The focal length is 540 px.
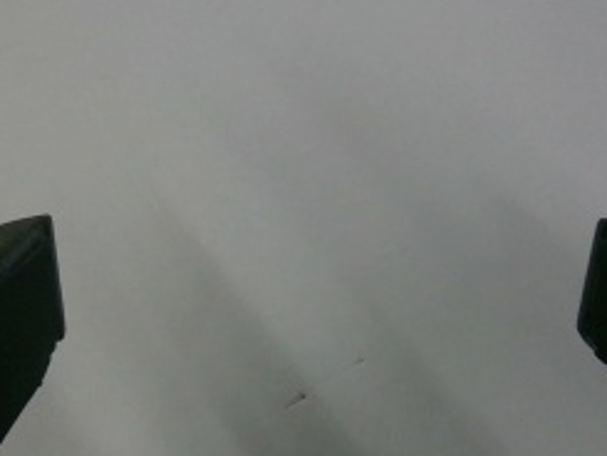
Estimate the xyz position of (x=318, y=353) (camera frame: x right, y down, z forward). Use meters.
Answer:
(0.004, 0.032, 0.142)

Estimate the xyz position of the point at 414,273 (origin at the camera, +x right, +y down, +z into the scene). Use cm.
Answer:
(3.0, 1.2, 14.9)

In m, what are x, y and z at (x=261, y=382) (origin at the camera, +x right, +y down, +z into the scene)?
(-0.011, 0.040, 0.140)

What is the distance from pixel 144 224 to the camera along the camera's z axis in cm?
15.8

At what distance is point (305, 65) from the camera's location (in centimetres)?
17.7

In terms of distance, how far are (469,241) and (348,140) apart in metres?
0.05

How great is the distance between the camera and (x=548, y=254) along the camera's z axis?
0.490 ft

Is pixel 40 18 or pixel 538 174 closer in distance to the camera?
pixel 538 174

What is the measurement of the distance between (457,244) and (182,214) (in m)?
0.08

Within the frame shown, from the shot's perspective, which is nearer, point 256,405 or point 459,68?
point 256,405

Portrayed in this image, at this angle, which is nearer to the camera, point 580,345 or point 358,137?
point 580,345

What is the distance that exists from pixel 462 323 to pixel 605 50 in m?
0.10

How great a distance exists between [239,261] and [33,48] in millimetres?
114

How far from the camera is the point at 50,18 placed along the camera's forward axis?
19.1 cm

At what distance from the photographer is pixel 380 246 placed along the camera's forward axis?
15.2 centimetres

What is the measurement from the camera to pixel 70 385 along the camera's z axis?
14.1cm

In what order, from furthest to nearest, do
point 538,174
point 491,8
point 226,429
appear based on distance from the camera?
point 491,8, point 538,174, point 226,429

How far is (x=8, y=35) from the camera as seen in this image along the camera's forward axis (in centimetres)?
18.9

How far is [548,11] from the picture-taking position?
0.596 ft

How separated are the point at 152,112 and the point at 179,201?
35 mm

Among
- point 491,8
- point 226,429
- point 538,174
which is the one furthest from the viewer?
point 491,8

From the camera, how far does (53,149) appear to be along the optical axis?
0.554 feet

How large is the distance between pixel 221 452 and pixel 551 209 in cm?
11.0
